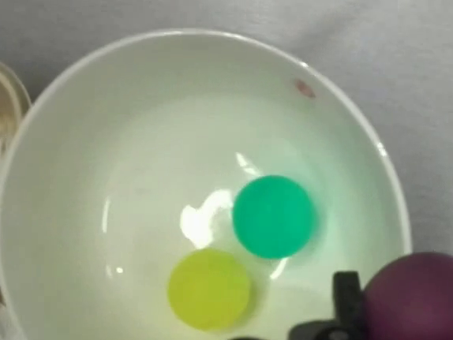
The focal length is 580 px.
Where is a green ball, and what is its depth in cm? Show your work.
Position in the image: (272, 207)
Edge pixels: (256, 179), (290, 255)
Apparent size = √((290 − 256)² + (255 − 179)²) = 83 px
Real size ≈ 4.0 cm
Depth = focal length × real size ÷ apparent size = 580 × 4.0 ÷ 83 = 28.0 cm
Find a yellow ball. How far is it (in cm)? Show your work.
Position in the image: (209, 278)
Edge pixels: (180, 261), (238, 320)
Apparent size = √((238 − 180)² + (320 − 261)²) = 83 px
Real size ≈ 4.1 cm
Depth = focal length × real size ÷ apparent size = 580 × 4.1 ÷ 83 = 28.7 cm
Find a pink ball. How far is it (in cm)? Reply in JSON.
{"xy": [433, 306], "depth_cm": 14.6}
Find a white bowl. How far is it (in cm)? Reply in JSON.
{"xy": [188, 111], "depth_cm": 28.5}
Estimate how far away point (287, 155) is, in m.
0.289
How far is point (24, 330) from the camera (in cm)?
25.7
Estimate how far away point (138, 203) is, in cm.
30.1
